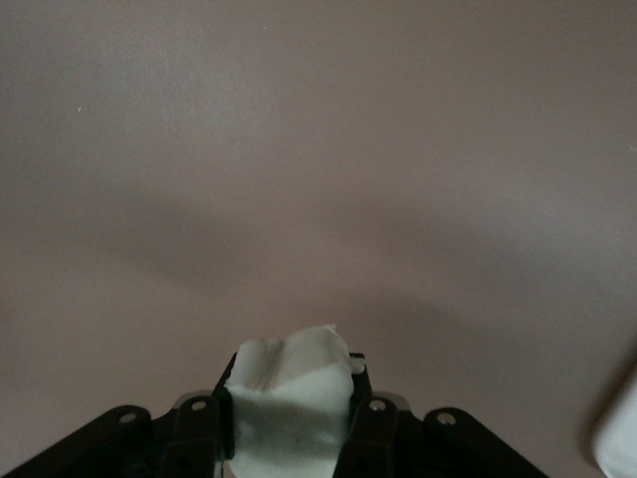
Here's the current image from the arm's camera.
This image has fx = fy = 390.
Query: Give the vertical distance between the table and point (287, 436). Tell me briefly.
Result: Its height is 162 mm.
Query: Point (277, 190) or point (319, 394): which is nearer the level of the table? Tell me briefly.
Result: Point (277, 190) is lower.
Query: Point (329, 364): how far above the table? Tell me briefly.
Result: It's 158 mm up.
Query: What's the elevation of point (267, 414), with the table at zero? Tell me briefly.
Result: It's 161 mm up.
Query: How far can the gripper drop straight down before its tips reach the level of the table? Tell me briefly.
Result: The drop is 124 mm.
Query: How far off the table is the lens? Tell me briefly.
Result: It's 272 mm up.
